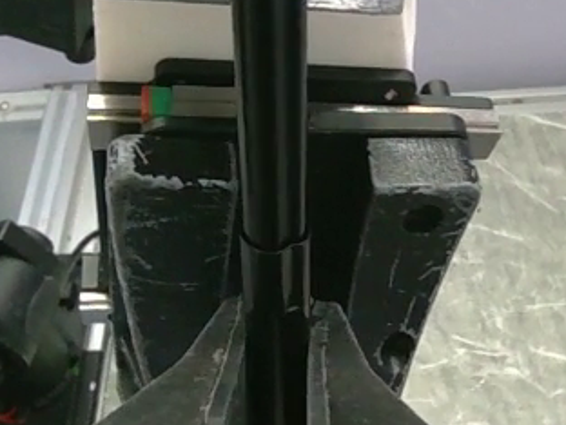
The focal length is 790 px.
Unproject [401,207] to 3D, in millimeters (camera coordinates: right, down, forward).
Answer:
(21, -1, 140)

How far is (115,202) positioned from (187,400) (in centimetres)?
4.7

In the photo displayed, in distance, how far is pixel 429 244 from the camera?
147 millimetres

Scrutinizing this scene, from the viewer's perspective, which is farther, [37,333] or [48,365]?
[48,365]

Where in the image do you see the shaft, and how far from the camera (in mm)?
(265,59), 87 mm

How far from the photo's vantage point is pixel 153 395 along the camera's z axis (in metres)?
0.10

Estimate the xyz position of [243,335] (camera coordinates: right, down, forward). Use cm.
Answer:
(-0.6, 1.9, 12.0)

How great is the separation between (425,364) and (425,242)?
0.42 m

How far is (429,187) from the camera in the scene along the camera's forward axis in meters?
0.14

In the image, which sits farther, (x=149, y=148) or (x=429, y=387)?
(x=429, y=387)

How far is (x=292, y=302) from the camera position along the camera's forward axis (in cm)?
11.3

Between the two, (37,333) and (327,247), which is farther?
(37,333)

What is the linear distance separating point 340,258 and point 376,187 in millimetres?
21

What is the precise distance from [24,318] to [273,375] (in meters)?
0.38

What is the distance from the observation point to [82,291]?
0.60 meters

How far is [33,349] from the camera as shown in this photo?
0.48 meters

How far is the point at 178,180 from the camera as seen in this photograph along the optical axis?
129 millimetres

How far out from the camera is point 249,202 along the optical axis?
10.2cm
